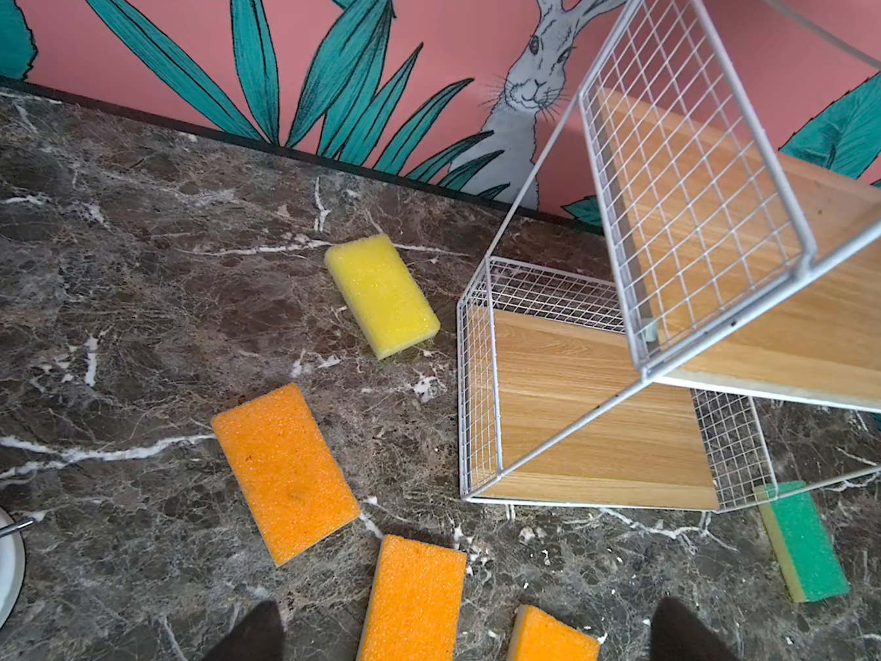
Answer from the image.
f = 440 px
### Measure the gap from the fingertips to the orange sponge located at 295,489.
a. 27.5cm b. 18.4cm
a

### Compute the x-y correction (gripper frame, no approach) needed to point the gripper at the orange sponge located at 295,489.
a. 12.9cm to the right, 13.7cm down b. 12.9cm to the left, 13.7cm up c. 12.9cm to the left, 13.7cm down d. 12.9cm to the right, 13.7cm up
c

